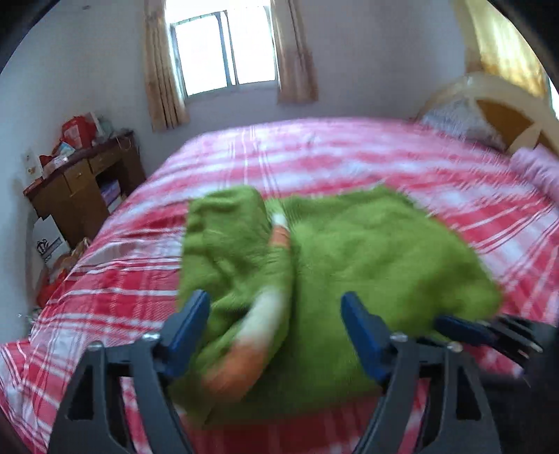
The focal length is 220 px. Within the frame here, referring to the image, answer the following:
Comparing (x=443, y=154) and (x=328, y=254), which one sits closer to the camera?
(x=328, y=254)

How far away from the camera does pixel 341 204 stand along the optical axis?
0.30m

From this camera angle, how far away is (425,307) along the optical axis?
0.14 meters

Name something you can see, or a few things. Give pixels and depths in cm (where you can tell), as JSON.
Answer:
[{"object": "sweater", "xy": [367, 258], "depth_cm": 20.3}, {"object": "headboard", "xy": [507, 115]}, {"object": "striped sleeve", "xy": [259, 328]}]

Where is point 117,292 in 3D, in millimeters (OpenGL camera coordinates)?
(-191, -66, -207)

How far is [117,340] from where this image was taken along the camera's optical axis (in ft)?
0.52

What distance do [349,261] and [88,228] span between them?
159.6cm

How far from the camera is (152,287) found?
21.7 centimetres

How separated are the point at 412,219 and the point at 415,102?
2.51m

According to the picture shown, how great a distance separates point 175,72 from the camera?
137.2cm

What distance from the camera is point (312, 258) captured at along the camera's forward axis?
214 millimetres

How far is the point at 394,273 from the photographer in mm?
178

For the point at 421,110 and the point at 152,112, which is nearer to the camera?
the point at 421,110

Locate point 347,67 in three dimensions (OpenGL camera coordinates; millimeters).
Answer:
(722, 1667, -1498)

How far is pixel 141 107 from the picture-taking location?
151.9cm

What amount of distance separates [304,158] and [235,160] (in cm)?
19.7

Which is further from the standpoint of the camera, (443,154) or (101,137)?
(101,137)

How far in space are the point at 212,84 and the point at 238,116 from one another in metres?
0.44
